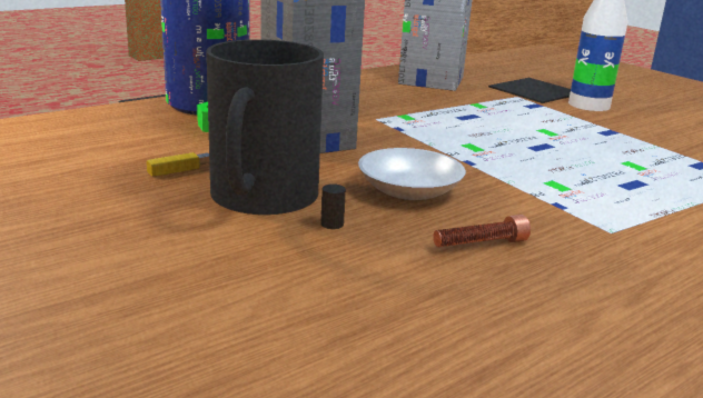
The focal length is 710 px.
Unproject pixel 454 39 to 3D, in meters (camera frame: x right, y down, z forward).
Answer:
(0.122, -0.189, 0.842)

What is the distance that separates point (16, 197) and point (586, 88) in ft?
1.976

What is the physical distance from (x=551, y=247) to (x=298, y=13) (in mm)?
273

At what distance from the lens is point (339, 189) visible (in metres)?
0.501

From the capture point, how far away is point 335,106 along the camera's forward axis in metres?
0.631

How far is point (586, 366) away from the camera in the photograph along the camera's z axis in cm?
37.5

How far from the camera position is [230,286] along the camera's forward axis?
429mm

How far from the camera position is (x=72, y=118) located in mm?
697

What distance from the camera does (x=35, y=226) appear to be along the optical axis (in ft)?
1.596

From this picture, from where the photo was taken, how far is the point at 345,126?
0.644m

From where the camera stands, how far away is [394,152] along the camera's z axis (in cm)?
60.4

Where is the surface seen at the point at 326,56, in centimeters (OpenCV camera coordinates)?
(-2.1, -12.2, 60.8)

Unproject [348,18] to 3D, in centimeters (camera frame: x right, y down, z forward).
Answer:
(-0.2, -15.3, 60.4)

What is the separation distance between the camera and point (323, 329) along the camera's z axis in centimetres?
39.3

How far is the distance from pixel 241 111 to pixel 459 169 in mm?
195
